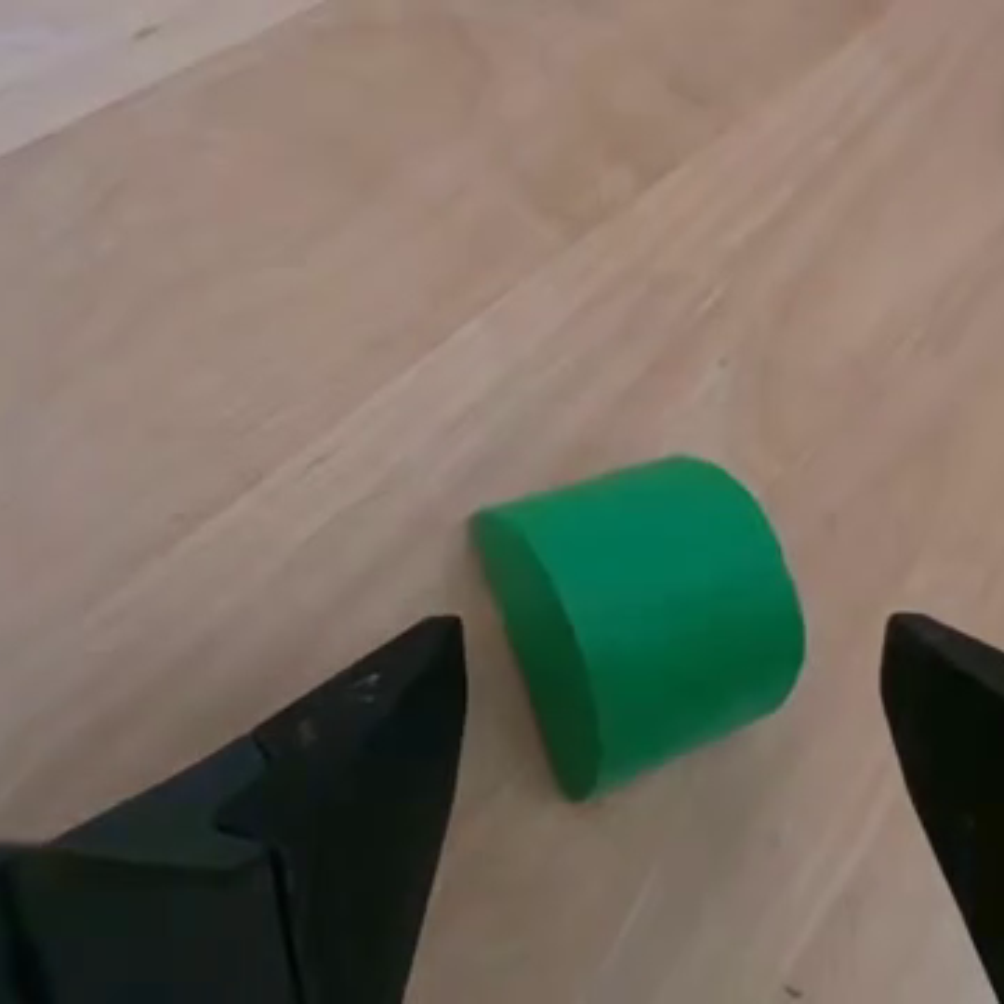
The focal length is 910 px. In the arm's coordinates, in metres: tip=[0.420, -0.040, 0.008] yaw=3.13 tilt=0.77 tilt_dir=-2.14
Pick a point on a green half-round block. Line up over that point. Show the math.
Green half-round block: pixel (642, 620)
Spot straight below the gripper: (665, 668)
Error right in the picture ≈ -0.008 m
Error up in the picture ≈ 0.004 m
Picture right, in the arm's axes = (cos(yaw), sin(yaw)) = (cos(3.13), sin(3.13)) = (-1.000, 0.012)
Picture up, in the arm's axes = (-sin(yaw), cos(yaw)) = (-0.012, -1.000)
Move = error right · picture right + error up · picture up = -0.008 · (-1.000, 0.012) + 0.004 · (-0.012, -1.000) = (0.008, -0.004) m
New position = tip + move = (0.420, -0.040) + (0.008, -0.004) = (0.428, -0.044) m
Distance to move = √(0.008² + (-0.004)²) = 0.009 m
Lined up already (within 0.02 m)? 0.009 < 0.02, so yes
